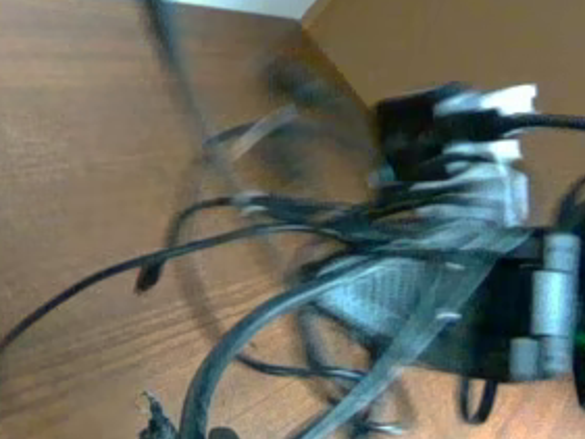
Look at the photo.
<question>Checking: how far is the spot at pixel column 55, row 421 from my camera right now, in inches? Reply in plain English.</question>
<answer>The spot at pixel column 55, row 421 has a depth from the camera of 16.1 inches.</answer>
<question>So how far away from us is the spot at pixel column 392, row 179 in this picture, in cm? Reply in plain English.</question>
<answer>The distance from the camera to the spot at pixel column 392, row 179 is 33.9 centimetres.</answer>
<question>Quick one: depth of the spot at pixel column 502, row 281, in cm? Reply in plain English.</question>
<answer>The spot at pixel column 502, row 281 appears at a camera distance of 30.1 centimetres.</answer>
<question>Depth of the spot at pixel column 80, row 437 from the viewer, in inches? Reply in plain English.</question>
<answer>From where the picture was taken, the spot at pixel column 80, row 437 is about 16.3 inches away.</answer>
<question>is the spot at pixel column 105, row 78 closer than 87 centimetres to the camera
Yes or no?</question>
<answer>yes</answer>
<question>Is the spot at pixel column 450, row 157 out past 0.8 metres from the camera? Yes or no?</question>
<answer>no</answer>
